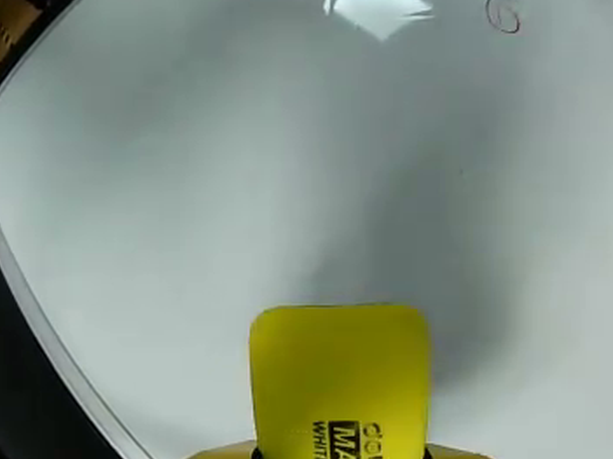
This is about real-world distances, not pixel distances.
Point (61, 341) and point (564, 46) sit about 0.360 m from each other.
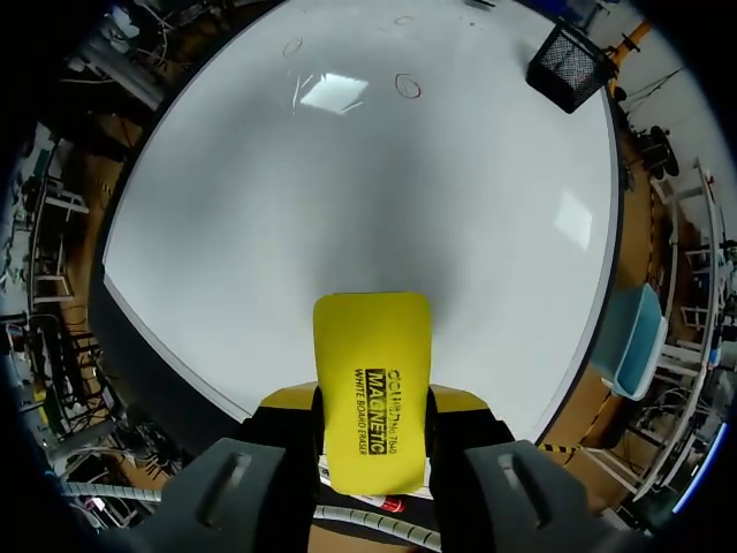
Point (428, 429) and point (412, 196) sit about 0.152 m from each other.
